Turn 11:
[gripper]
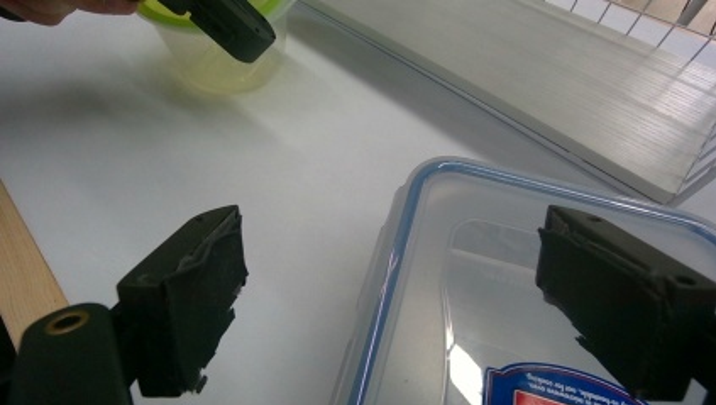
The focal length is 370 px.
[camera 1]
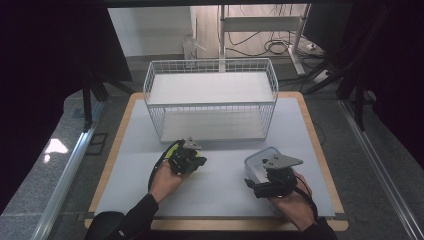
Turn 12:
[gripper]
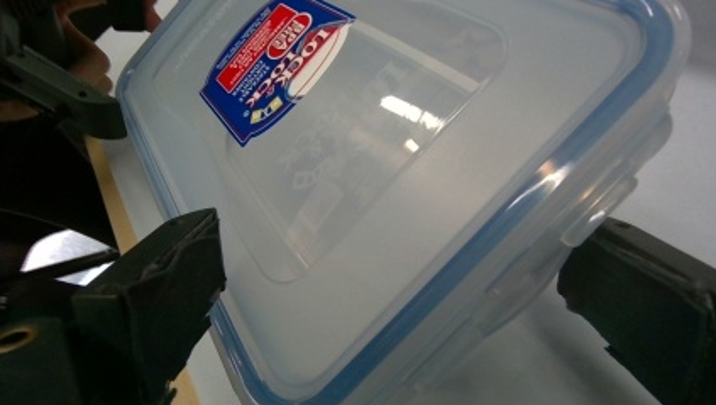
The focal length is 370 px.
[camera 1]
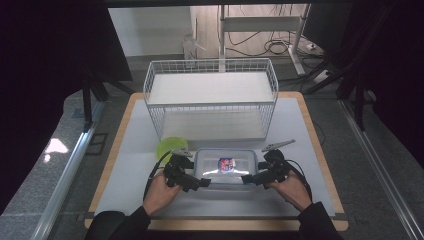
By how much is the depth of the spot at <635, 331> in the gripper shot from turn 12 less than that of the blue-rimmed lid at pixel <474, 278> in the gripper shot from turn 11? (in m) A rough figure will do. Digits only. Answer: 0.13
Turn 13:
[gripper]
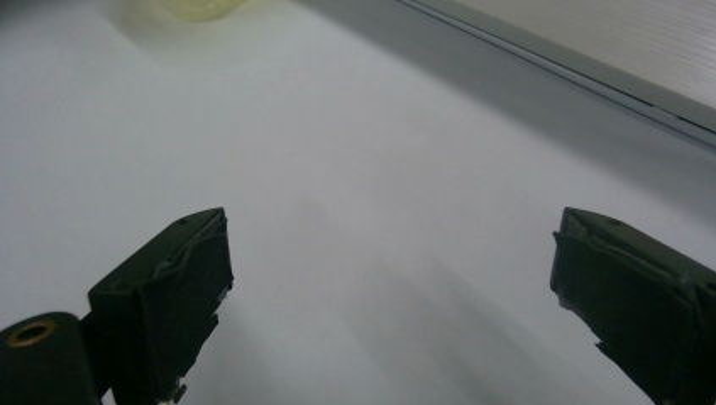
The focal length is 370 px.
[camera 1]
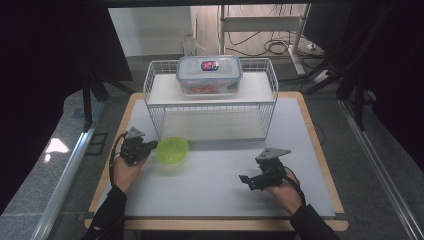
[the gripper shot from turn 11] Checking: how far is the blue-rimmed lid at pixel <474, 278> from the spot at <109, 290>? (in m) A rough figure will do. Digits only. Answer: 0.19
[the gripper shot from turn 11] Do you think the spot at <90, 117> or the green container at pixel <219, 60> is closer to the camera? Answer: spot at <90, 117>
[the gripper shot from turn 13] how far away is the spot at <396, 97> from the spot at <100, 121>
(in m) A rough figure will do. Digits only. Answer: 0.17
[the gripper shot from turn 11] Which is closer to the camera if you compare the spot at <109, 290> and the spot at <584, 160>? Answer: spot at <109, 290>
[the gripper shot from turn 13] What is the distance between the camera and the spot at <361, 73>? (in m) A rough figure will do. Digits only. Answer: 0.20
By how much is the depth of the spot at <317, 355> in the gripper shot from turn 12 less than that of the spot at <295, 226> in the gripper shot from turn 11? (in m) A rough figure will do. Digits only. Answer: 0.13
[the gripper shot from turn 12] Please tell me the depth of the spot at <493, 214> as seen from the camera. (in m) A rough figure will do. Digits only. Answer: 0.07
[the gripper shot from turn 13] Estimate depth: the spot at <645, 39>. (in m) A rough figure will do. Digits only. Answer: 0.17
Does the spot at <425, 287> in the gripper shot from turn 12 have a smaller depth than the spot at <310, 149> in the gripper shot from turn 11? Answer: yes
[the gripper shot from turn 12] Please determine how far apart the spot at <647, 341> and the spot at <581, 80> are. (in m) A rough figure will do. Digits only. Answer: 0.05
